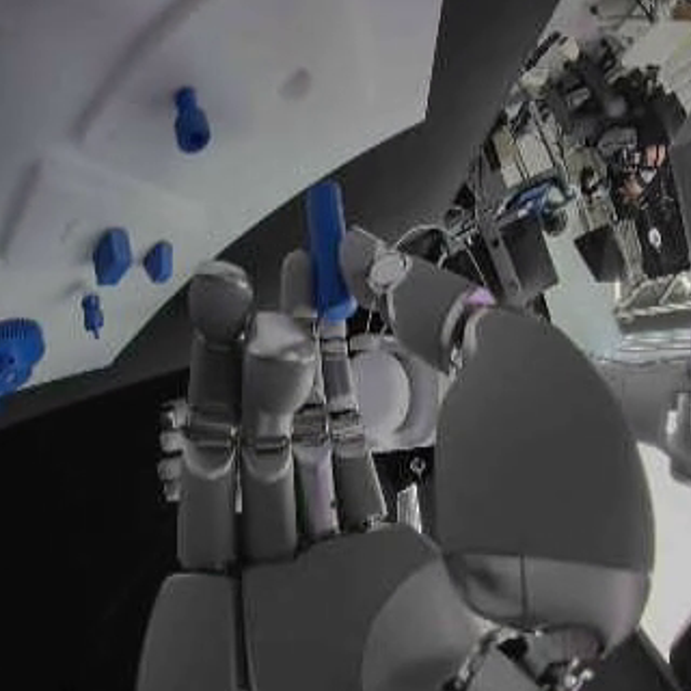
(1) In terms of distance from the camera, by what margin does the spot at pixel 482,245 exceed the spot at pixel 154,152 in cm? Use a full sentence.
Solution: How much farther the spot at pixel 482,245 is than the spot at pixel 154,152 from the camera: 103.7 centimeters.
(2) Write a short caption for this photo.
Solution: A grey robotic hand holds a blue piece between its fingers, with more blue parts nearby.
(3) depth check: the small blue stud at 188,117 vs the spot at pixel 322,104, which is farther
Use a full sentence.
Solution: Of the small blue stud at 188,117 and the spot at pixel 322,104, the one farther from the camera is the spot at pixel 322,104.
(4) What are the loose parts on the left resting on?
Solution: They are resting on a pale, whitish surface.
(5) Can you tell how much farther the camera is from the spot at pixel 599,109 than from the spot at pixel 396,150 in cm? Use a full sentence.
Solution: The distance from the camera to the spot at pixel 599,109 exceeds that to the spot at pixel 396,150 by 103.1 centimeters.
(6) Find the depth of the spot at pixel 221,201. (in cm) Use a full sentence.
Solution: The distance from the camera to the spot at pixel 221,201 is 17.8 centimeters.
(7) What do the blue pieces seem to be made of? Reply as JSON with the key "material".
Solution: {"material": "plastic"}
